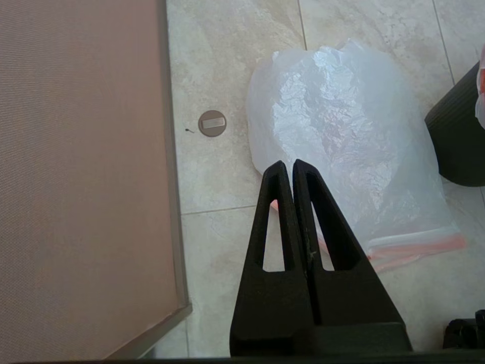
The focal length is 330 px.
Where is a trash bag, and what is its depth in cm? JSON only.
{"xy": [335, 117], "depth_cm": 53.9}
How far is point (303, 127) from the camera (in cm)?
53.2
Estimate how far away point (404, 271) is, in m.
0.636
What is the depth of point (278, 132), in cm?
52.9
